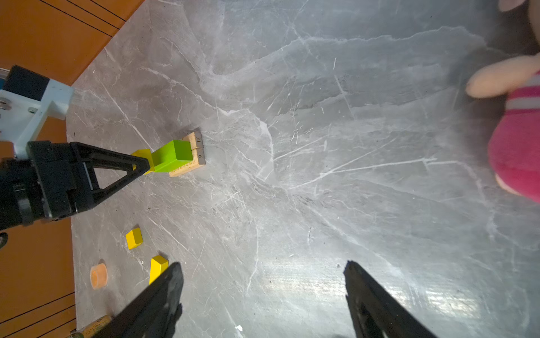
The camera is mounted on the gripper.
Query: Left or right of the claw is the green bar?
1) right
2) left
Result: 2
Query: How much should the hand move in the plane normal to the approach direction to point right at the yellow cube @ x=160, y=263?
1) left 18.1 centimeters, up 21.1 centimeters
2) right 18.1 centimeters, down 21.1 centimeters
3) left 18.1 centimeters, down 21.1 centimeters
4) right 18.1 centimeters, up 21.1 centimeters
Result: 3
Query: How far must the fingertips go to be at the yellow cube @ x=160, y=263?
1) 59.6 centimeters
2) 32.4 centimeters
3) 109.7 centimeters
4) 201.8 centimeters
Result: 2
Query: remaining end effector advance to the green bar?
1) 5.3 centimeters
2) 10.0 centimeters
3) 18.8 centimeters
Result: 3
